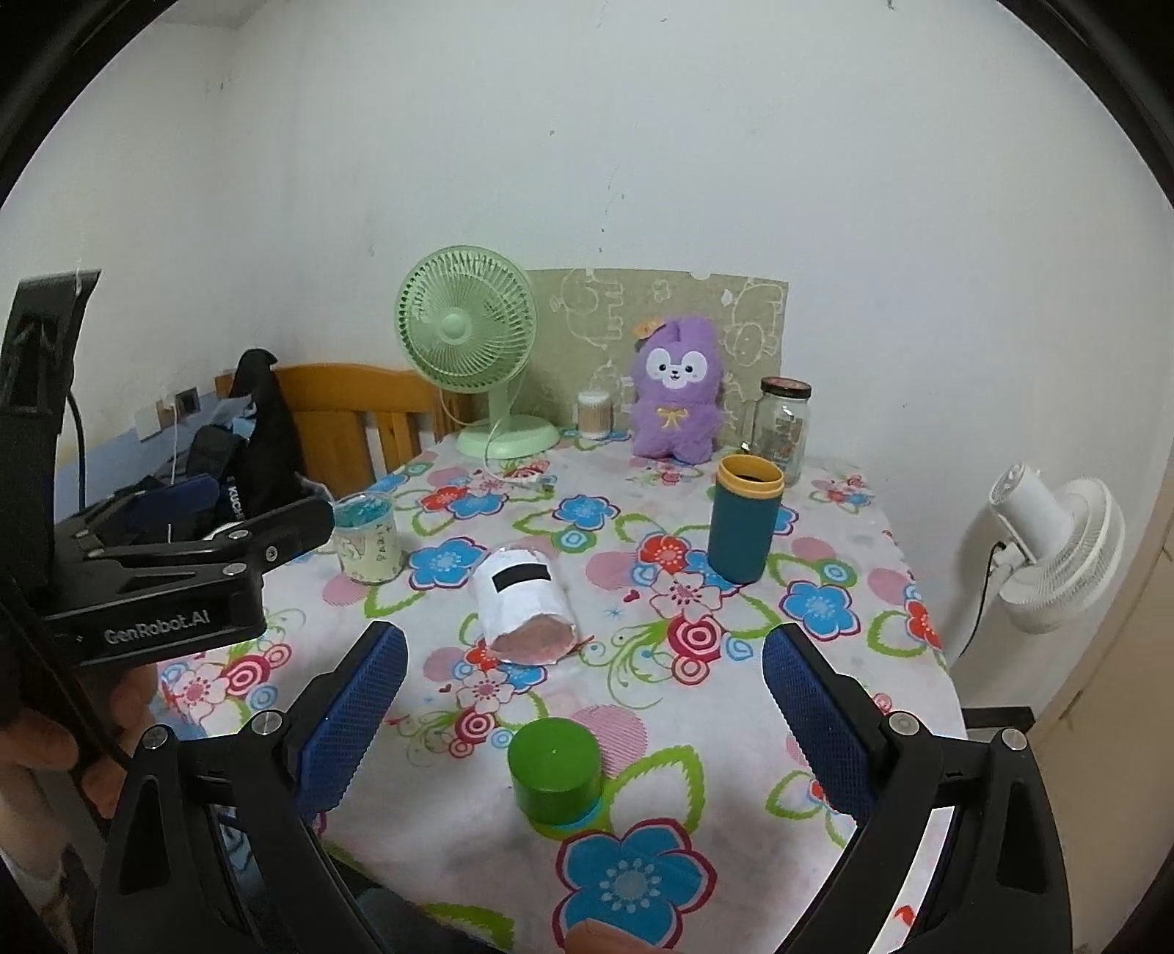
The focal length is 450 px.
Which has the larger distance to the camera, the teal tumbler @ 742,518 or the white paper-wrapped cup @ 524,602? Return JSON. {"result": "teal tumbler"}
Work out which of the green fan @ 469,346 and the green cup @ 556,771 is closer to the camera. Return JSON. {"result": "green cup"}
What's the minimum gripper opening that fits around the white paper-wrapped cup @ 524,602 (centimeters)? Return JSON. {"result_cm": 6.7}
I want to know how far the pale cup @ 365,538 is from the camera. Report lengths in centimeters. Return JSON. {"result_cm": 38.4}
